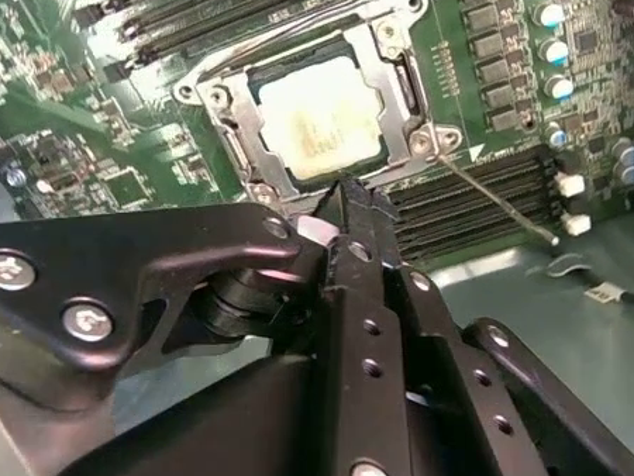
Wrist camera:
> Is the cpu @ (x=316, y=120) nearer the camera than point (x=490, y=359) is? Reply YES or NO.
NO
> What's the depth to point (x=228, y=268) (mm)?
100
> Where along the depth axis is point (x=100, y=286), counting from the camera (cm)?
7.5
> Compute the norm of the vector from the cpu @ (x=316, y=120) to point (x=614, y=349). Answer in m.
0.140
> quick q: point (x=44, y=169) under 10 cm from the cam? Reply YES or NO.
NO
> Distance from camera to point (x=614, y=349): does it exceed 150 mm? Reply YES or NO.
YES
